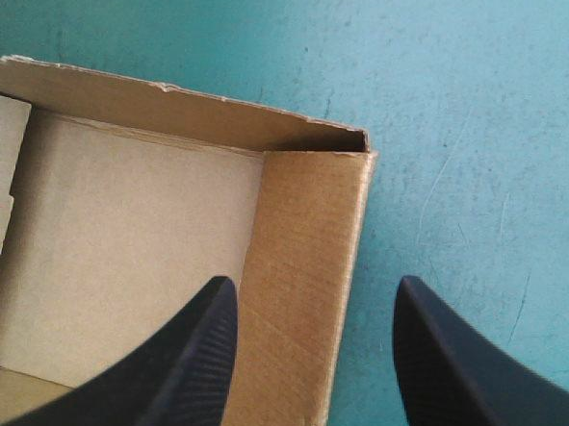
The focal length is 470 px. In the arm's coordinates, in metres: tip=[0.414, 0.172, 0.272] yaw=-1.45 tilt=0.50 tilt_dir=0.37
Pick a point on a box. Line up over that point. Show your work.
Box: pixel (150, 188)
Going straight down, the gripper lands at: (332, 286)
Error right in the image ≈ -0.125 m
Error up in the image ≈ 0.049 m
Image right, in the arm's axes = (cos(yaw), sin(yaw)) = (cos(-1.45), sin(-1.45)) = (0.121, -0.993)
Image up, in the arm's axes = (-sin(yaw), cos(yaw)) = (0.993, 0.121)
Move = error right × image right + error up × image up = -0.125 × (0.121, -0.993) + 0.049 × (0.993, 0.121) = (0.034, 0.130) m
New position = tip + move = (0.414, 0.172) + (0.034, 0.130) = (0.448, 0.302) m
Length of the move = √(0.034² + 0.130²) = 0.134 m
Lined up to begin with (within 0.02 m)? 0.134 ≥ 0.02, so no
